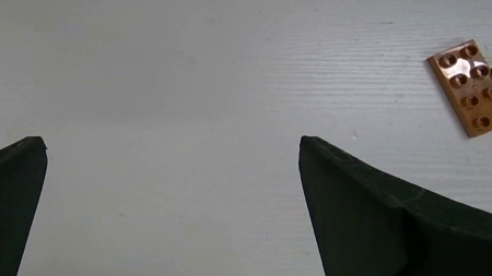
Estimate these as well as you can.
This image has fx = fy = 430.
(1) Tell me whether the orange plate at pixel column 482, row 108 sits left of the fingers. (yes/no)
Solution: No
(2) find the forward offset of the orange plate from the fingertips along the gripper's axis
Give it in centimetres. Number only.
Solution: 9.8
